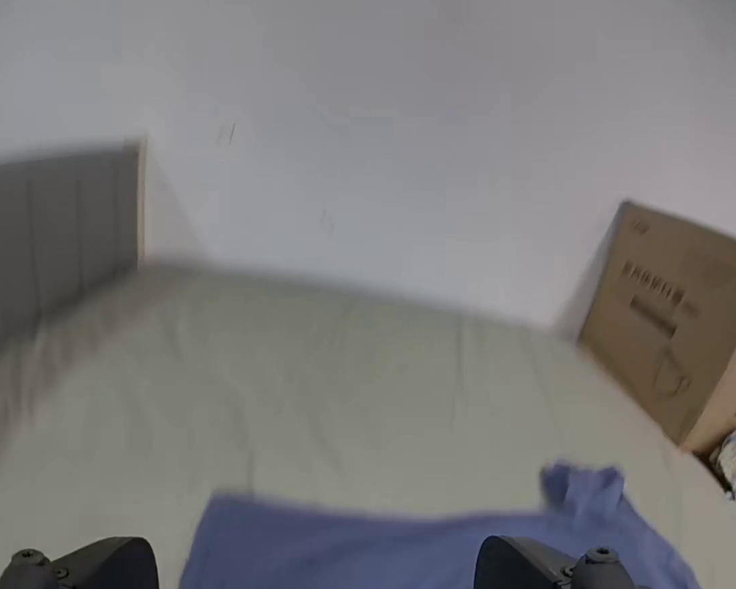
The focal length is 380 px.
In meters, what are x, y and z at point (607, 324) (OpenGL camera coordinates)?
(0.783, -0.063, -1.105)

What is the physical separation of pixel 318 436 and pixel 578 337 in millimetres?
1113

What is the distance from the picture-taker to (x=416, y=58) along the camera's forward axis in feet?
3.178

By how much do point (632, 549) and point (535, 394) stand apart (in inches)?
15.80

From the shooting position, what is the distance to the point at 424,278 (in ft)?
3.875

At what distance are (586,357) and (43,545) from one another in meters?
1.318

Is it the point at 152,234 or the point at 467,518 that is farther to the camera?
the point at 152,234

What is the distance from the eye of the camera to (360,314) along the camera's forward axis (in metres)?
0.968

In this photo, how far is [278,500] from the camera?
1.252 ft

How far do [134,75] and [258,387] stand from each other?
1.075m

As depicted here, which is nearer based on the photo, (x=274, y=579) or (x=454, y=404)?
(x=274, y=579)

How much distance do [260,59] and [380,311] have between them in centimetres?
80.1

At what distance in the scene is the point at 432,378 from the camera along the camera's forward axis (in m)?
0.729

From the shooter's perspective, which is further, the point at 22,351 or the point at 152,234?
the point at 152,234

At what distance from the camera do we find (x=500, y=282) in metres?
1.188

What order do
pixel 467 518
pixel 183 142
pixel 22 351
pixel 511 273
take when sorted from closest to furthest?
pixel 467 518, pixel 22 351, pixel 183 142, pixel 511 273

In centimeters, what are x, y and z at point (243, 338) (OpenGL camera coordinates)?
(-24.5, -8.3, -72.4)

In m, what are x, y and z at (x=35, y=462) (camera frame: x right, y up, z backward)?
(-0.410, -0.191, -0.315)

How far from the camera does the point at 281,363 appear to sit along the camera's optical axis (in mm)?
667

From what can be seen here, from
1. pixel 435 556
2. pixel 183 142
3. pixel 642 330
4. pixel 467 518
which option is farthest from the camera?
pixel 183 142

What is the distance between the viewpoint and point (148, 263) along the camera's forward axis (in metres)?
1.088

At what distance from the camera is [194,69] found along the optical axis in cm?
95.4

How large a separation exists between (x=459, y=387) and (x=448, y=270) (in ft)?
1.723
